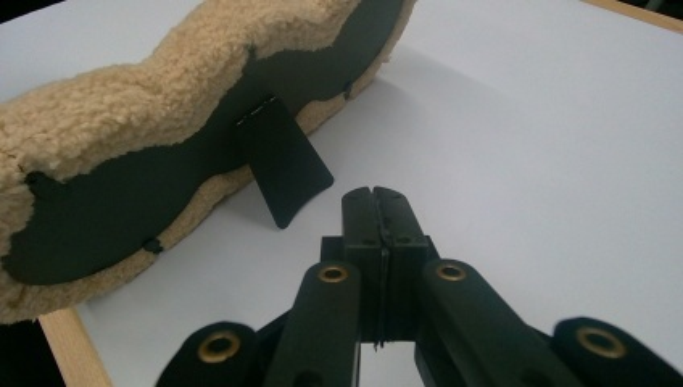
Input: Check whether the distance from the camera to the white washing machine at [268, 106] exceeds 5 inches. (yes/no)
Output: I don't see a white washing machine.
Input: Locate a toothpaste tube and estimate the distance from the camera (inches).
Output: I don't see the toothpaste tube anywhere in the frame.
Input: Which lies at the greater depth: point [545, 323] or point [398, 116]?
Output: The farther one is point [398, 116].
Input: Tell me the distance from the camera to the worktop at [522, 121]. I need it in inches.
Output: About 10.7 inches from the camera.
